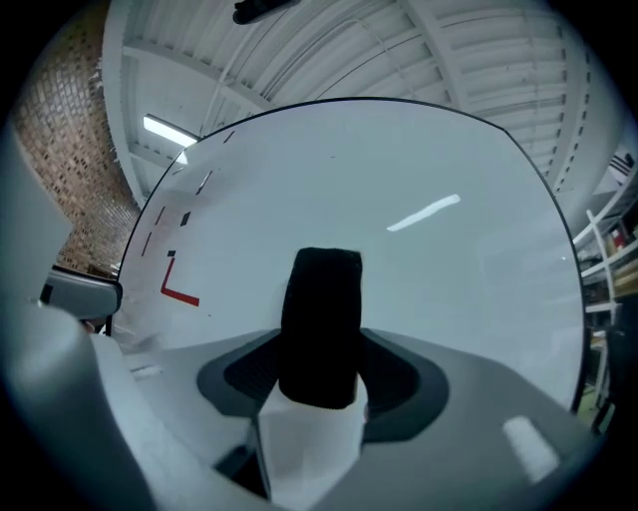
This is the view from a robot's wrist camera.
Operator: Depth to pixel 385,320, please. I need it in cm. Roughly is fine. Return JSON.
Robot: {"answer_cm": 12}
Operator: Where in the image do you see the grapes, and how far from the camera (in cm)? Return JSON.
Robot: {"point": null, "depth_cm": null}
Operator: Find the distance between pixel 256,180 and the camera. I need it in cm. Roughly is fine. Return JSON.
Robot: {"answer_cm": 22}
Operator: Now find how far the whiteboard located at 429,270 is from pixel 257,147. I need it in cm. Roughly is fine. Return JSON.
Robot: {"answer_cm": 37}
